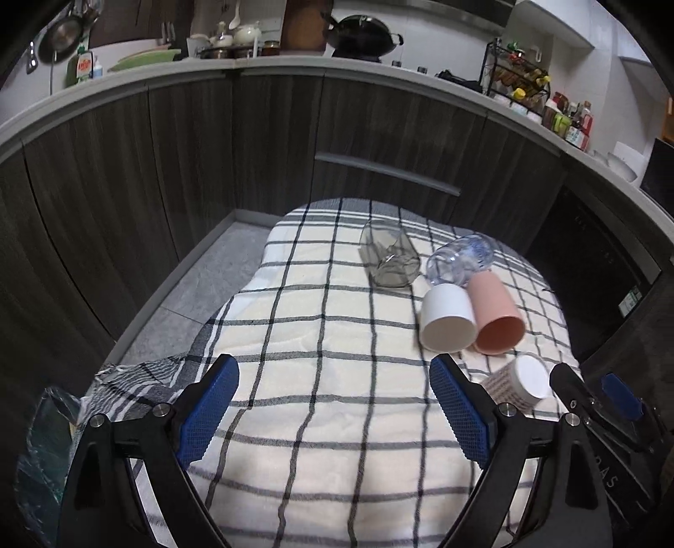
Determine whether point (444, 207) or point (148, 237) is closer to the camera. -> point (148, 237)
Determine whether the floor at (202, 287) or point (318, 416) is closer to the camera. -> point (318, 416)
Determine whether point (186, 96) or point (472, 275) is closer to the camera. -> point (472, 275)
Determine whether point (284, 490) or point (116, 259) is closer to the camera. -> point (284, 490)
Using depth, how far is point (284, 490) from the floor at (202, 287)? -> 36.0 inches
